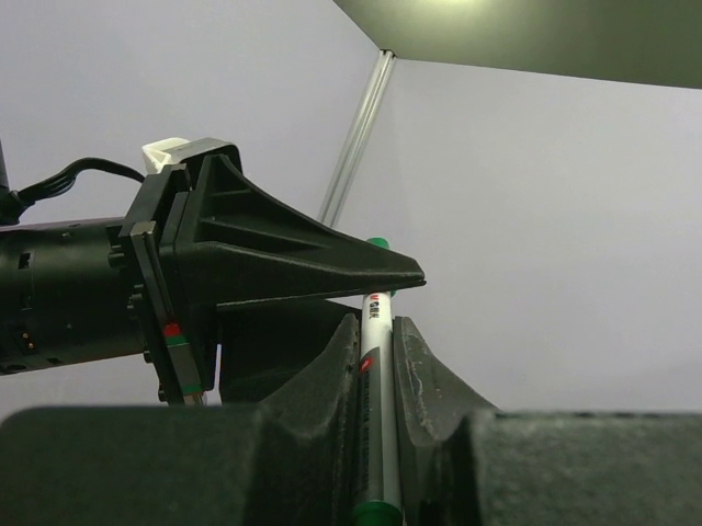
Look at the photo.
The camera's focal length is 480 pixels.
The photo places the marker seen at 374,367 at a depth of 0.100 m.
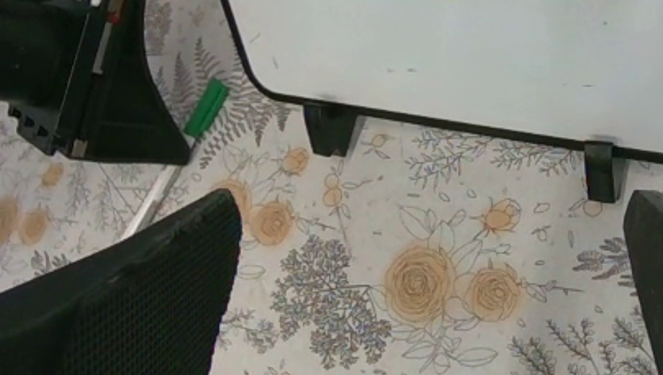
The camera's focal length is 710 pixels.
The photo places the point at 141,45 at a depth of 0.422 m.
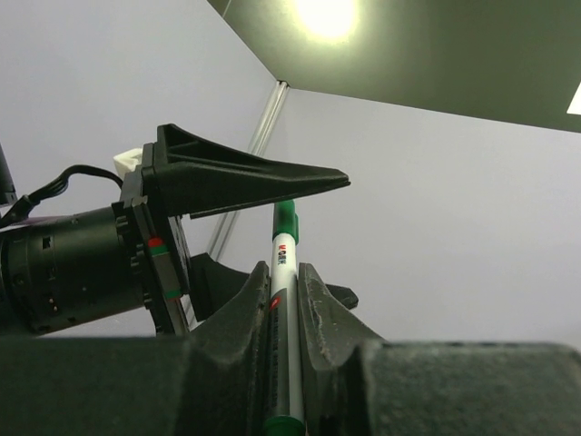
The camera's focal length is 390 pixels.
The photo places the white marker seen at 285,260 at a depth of 0.140 m.
